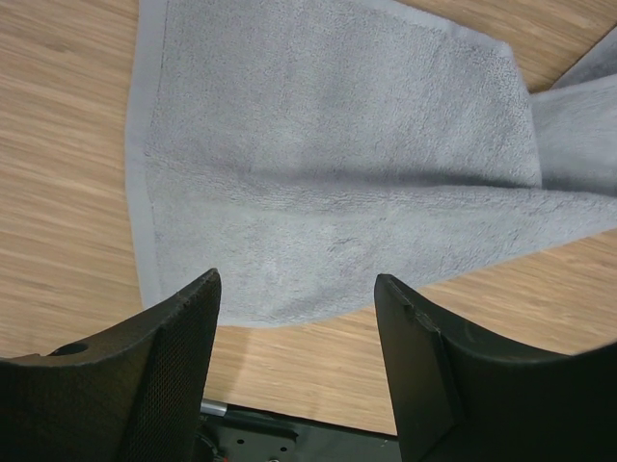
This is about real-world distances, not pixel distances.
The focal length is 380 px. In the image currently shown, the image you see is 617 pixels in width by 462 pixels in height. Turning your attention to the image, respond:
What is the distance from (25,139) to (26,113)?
1.6 centimetres

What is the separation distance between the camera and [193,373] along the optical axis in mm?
112

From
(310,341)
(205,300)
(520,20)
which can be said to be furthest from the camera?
(310,341)

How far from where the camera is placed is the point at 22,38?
0.203 m

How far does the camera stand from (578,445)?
0.047 meters

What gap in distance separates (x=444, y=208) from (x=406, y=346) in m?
0.170

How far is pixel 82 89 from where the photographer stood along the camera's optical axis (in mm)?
215

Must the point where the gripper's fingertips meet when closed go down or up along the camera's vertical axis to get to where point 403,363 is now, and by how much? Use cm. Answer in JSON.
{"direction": "down", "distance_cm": 2.0}

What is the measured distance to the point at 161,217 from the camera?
0.823 ft

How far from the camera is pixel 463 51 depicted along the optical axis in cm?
21.5

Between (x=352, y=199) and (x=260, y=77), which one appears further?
(x=352, y=199)

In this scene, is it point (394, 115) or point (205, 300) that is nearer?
point (205, 300)

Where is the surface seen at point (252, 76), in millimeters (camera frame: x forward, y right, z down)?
(216, -33, -90)

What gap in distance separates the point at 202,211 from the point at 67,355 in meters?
0.187

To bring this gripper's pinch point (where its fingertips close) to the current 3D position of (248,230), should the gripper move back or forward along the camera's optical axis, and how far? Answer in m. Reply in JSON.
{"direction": "forward", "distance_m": 0.108}

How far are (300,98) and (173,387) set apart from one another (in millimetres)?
177

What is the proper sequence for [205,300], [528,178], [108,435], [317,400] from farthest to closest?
[317,400], [528,178], [205,300], [108,435]

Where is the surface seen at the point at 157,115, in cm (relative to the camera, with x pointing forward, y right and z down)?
(22.3, -9.0, -7.0)

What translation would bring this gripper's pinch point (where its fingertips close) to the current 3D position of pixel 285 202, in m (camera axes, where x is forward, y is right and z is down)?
(0.101, -0.012, -0.038)

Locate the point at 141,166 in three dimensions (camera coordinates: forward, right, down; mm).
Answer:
(235, -105, -42)

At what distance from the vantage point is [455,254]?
273 mm

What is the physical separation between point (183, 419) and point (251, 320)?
0.188 meters

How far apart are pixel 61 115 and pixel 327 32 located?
0.532ft

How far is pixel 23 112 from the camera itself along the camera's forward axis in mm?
219

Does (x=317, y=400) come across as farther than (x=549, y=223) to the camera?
Yes

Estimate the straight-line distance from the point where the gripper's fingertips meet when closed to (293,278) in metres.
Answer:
0.128

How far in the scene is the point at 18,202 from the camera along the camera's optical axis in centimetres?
24.2
